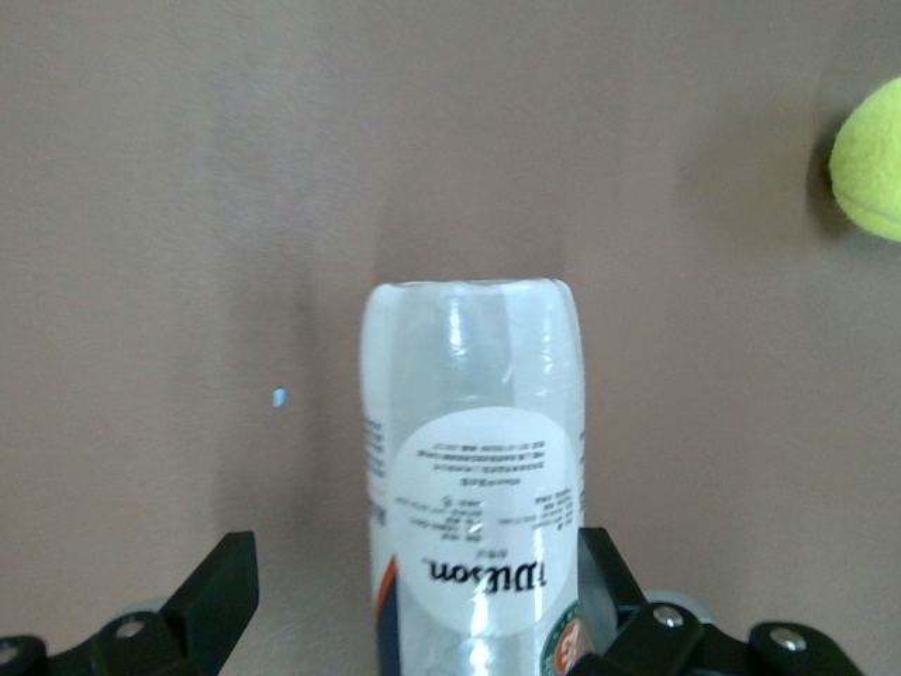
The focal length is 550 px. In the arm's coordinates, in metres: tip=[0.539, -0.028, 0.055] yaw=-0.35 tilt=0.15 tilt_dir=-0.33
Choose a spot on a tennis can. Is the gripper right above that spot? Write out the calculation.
Tennis can: at (476, 507)
Going straight down, the gripper lands at: (416, 531)
Error right in the image ≈ 0.018 m
Error up in the image ≈ 0.009 m
Image right, in the arm's axes = (cos(yaw), sin(yaw)) = (cos(-0.35), sin(-0.35)) = (0.939, -0.343)
Image up, in the arm's axes = (-sin(yaw), cos(yaw)) = (0.343, 0.939)
Move = error right · image right + error up · image up = 0.018 · (0.939, -0.343) + 0.009 · (0.343, 0.939) = (0.020, 0.002) m
Target = tip + move = (0.539, -0.028) + (0.020, 0.002) = (0.559, -0.026) m
Length of the move = √(0.020² + 0.002²) = 0.02010 m
Lined up (within 0.02 m)? 0.02010 ≥ 0.02, so no
